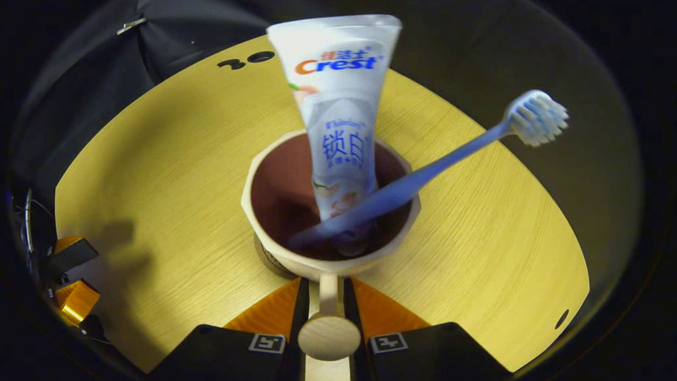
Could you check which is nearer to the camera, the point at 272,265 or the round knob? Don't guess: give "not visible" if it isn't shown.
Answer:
round knob
